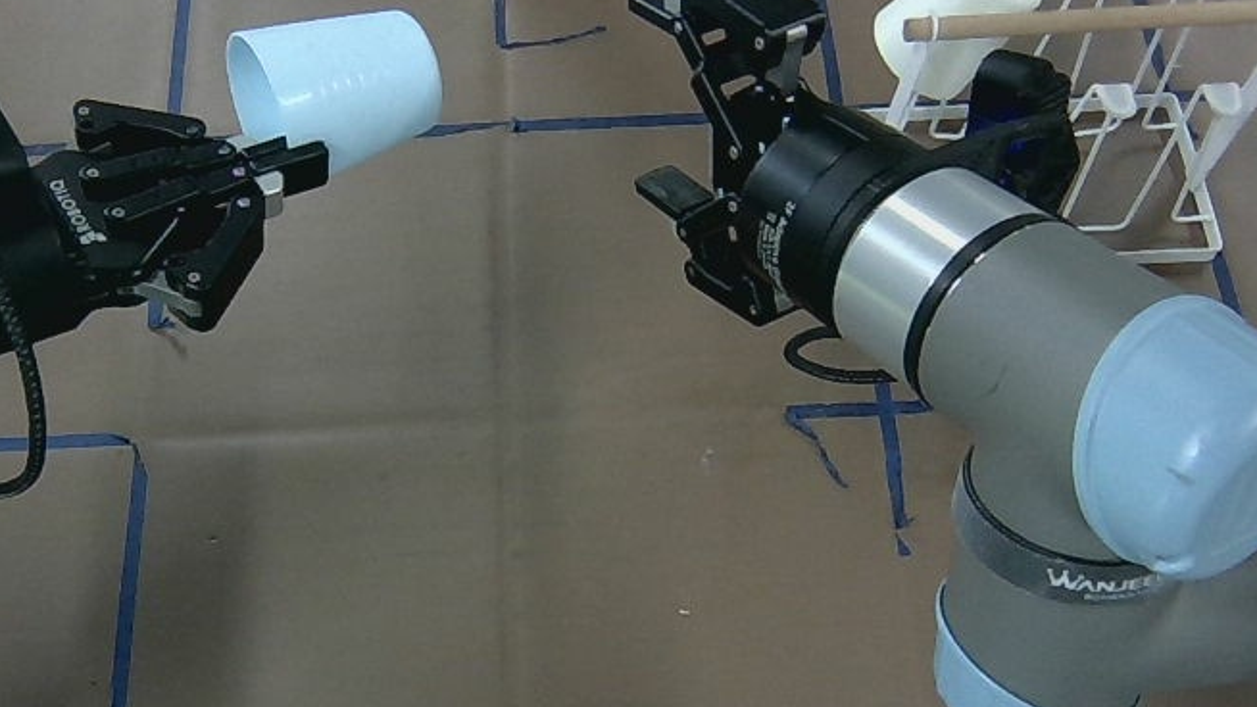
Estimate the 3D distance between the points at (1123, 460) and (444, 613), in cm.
49.9
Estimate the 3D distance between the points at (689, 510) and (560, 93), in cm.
33.9
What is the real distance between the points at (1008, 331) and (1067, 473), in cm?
4.8
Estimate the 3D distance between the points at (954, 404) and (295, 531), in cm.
50.2
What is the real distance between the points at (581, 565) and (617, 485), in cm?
6.1
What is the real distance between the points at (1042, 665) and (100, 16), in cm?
86.2
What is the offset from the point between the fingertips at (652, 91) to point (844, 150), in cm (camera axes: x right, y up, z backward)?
5.4, -5.6, 12.9
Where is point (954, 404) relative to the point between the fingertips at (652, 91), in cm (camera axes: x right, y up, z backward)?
7.9, -15.0, 17.0
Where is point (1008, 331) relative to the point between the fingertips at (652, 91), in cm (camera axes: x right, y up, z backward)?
8.7, -12.8, 19.7
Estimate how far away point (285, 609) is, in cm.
84.0
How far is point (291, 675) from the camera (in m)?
0.825
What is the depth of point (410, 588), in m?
0.840
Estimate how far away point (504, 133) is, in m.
0.983
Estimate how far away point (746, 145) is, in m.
0.541
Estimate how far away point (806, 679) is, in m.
0.804
